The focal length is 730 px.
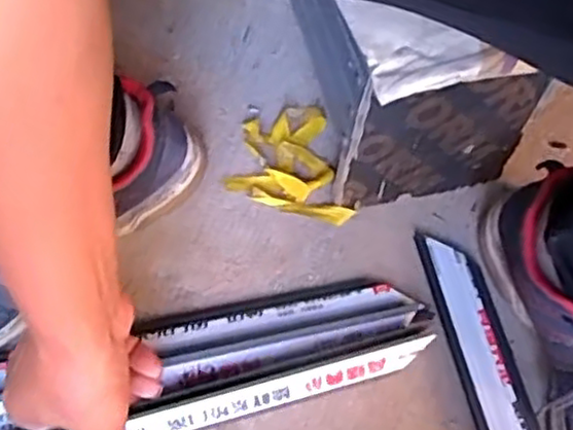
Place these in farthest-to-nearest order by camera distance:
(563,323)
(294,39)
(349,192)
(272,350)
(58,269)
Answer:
(294,39)
(349,192)
(272,350)
(563,323)
(58,269)

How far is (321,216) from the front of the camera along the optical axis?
0.603 m

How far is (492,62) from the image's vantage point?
43.8 cm

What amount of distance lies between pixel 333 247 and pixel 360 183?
0.056 metres

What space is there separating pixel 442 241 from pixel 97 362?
1.027 feet

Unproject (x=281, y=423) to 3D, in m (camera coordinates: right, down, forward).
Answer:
(-0.004, 0.152, 0.518)

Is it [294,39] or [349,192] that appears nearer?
[349,192]

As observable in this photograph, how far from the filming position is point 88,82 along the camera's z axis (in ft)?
1.020

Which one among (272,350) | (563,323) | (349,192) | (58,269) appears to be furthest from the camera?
(349,192)

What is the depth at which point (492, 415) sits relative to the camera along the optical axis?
0.515 m

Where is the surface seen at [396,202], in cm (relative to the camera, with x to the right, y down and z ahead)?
(9.0, -0.9, 61.0)

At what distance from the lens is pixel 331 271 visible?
1.915 feet

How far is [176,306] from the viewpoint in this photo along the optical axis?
0.560 meters

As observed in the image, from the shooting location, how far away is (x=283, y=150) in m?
0.630

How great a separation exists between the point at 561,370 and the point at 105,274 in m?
0.319

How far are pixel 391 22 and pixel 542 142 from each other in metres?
0.259

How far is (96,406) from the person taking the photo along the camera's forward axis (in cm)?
39.9

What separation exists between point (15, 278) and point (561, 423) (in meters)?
0.380

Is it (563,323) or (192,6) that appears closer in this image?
(563,323)

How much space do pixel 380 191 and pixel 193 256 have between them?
159mm

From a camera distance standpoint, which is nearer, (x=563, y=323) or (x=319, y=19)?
(x=563, y=323)

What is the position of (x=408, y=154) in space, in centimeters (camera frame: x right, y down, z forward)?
(9.1, -4.4, 55.7)

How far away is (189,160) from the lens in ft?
1.943
